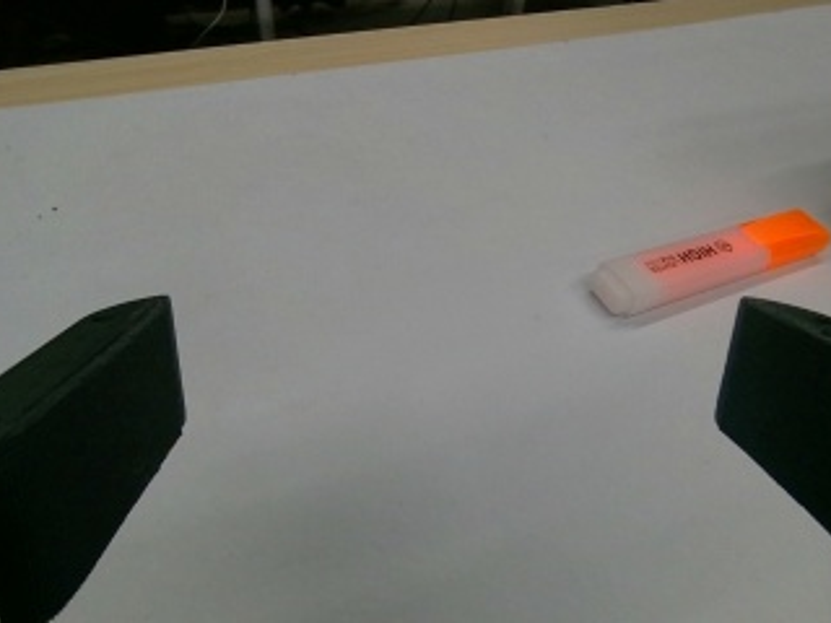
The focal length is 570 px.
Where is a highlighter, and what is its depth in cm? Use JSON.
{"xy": [715, 260], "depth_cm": 23.9}
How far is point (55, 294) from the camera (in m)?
0.222
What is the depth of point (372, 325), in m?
0.221
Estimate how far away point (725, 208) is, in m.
0.285
